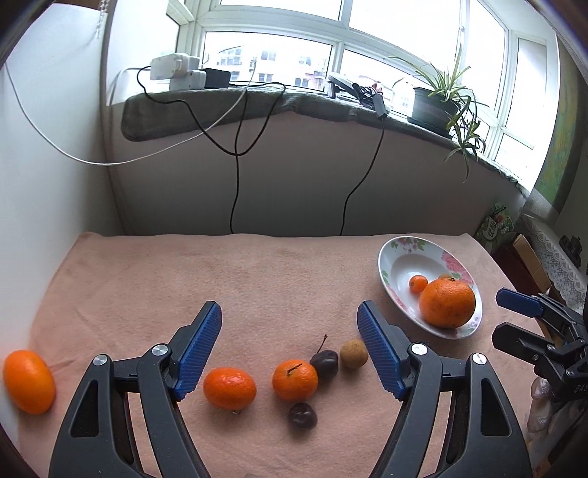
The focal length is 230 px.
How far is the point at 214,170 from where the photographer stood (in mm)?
376

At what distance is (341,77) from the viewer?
23.65 inches

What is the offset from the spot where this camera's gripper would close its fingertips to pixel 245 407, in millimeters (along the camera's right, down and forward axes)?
(-33, 90, 8)

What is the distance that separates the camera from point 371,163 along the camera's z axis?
0.423 meters

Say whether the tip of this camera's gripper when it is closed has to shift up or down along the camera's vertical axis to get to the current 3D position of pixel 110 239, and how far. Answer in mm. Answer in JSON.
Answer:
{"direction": "up", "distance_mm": 42}

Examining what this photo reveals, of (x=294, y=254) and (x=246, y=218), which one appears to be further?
(x=246, y=218)

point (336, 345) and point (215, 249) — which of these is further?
point (215, 249)

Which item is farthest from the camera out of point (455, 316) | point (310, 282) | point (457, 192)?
point (457, 192)

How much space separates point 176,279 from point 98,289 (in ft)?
0.356

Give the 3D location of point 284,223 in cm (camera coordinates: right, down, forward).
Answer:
(-1.0, -4.4, 47.6)

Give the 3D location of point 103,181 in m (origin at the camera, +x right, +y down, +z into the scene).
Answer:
(-0.360, -0.123, 0.313)

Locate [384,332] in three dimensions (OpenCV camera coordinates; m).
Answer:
(0.040, 0.037, 0.084)

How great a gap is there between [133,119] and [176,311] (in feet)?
1.095

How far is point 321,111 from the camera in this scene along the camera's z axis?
13.72 inches

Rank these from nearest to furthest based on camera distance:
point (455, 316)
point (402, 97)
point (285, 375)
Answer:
point (285, 375) < point (455, 316) < point (402, 97)

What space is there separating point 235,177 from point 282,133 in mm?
115

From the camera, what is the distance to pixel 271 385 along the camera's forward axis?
0.168m

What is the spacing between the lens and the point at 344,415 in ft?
0.495

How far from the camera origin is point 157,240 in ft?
0.919

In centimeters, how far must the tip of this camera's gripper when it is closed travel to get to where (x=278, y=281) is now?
13.1

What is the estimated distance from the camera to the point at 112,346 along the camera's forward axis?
155 millimetres

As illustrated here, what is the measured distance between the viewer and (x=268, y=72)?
89.1cm

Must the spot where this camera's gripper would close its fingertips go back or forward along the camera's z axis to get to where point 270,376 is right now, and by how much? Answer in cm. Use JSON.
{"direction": "forward", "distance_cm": 4.4}

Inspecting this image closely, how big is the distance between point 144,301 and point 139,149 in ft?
0.945

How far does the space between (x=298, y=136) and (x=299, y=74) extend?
2.882 ft

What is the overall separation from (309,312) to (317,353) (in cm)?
5.3
